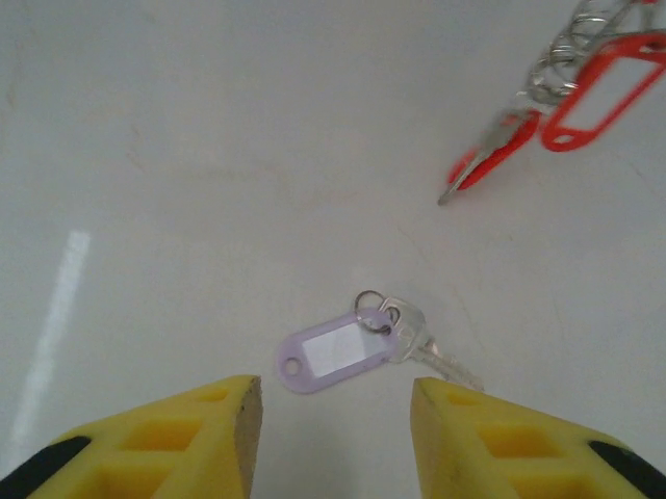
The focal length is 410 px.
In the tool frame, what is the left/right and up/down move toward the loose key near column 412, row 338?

3.1 cm to the right / 3.3 cm down

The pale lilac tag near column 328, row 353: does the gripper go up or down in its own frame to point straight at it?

Down

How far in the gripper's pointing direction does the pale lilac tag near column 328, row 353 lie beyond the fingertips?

5.1 cm

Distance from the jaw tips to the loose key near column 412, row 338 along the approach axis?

6.2 cm

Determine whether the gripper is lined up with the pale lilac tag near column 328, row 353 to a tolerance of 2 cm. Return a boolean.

False

